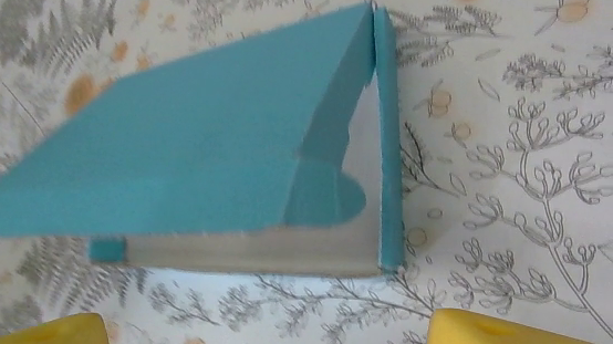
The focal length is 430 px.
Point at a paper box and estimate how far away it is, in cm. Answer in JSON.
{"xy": [240, 156], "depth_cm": 14.2}
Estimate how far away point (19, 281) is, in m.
0.366
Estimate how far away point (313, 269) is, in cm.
22.8
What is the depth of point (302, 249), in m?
0.233
